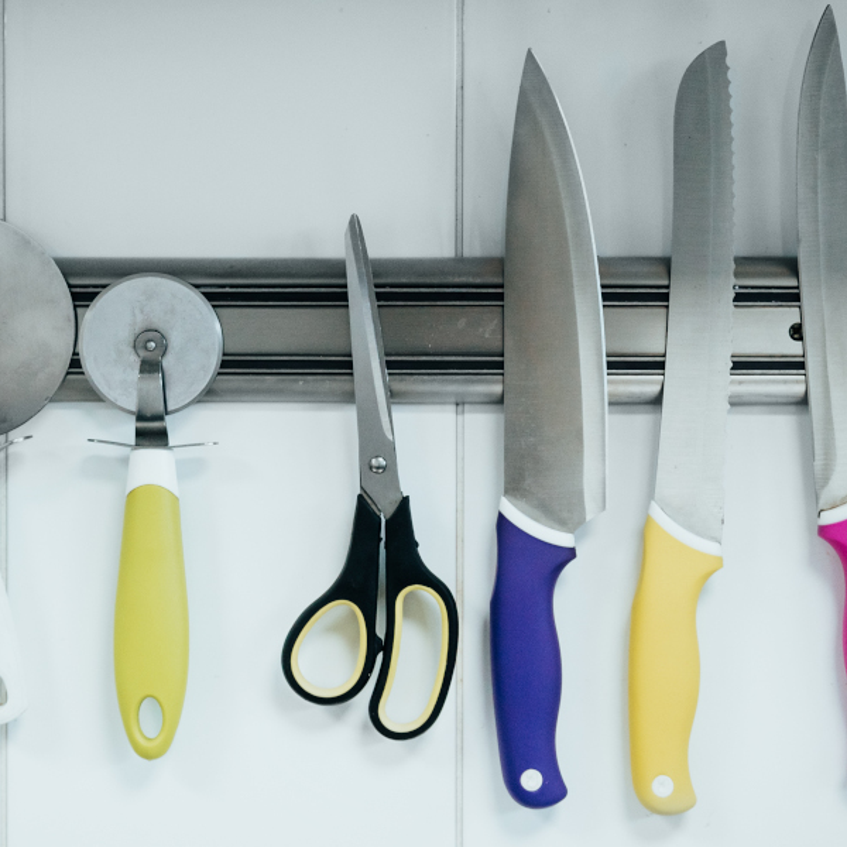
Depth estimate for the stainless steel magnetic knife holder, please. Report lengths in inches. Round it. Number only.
17
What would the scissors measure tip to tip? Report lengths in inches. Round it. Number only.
9
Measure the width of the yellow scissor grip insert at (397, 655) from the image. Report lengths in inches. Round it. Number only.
1
